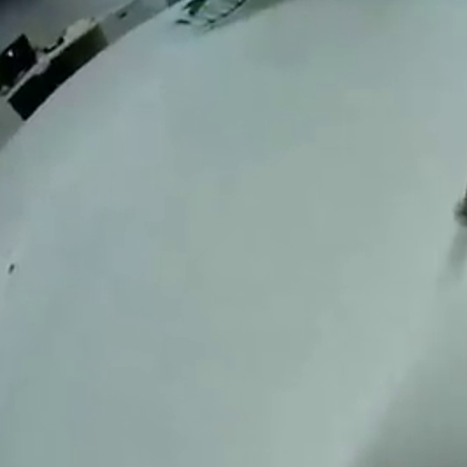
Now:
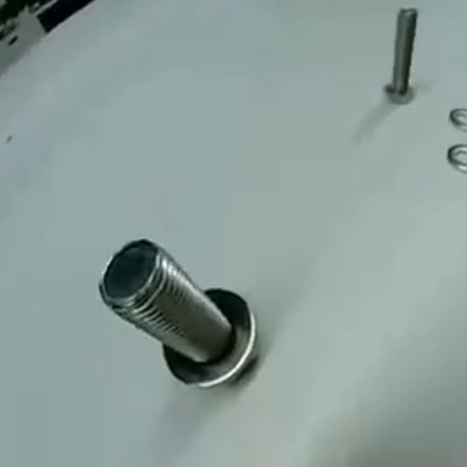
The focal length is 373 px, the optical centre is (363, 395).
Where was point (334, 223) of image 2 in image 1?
[457, 411]
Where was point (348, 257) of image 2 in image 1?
out of view
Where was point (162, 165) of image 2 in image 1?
[228, 335]
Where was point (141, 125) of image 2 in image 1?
[177, 270]
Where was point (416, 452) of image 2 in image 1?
out of view
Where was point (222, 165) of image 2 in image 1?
[306, 338]
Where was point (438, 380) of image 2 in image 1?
out of view
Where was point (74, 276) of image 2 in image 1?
out of view
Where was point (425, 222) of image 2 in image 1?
out of view
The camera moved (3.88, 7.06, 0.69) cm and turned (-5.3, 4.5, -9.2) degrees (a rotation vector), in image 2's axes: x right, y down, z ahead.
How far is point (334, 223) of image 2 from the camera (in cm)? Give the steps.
Same point in image 1: (457, 411)
Lens distortion: too large to triangulate
Depth ≈ 14.6 cm
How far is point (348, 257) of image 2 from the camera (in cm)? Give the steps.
Same point in image 1: out of view, so can't triangulate
Depth ≈ 14.4 cm
